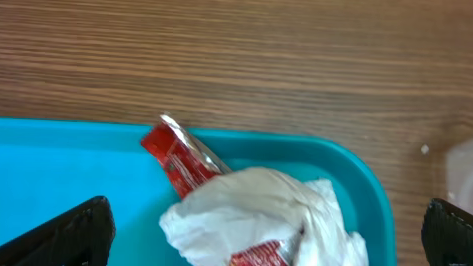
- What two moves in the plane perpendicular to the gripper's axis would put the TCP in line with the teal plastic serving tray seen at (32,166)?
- left 14.0 centimeters, then down 4.6 centimeters
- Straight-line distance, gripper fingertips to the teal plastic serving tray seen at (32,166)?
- ~17.0 centimeters
